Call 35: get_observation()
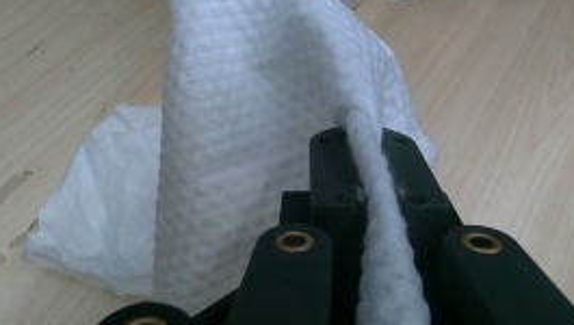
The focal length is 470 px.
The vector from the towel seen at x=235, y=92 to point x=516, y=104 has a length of 9 in.
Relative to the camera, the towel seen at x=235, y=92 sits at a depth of 6 in.
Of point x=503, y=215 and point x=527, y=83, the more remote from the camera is point x=527, y=83.
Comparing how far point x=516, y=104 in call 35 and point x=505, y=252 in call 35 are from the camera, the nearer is point x=505, y=252 in call 35.
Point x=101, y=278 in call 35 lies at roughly 8 in from the camera.
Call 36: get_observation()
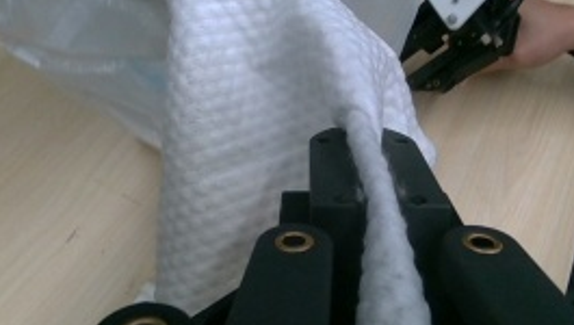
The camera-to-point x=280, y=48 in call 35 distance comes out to 6 in.
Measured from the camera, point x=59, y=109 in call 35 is 10 in away.
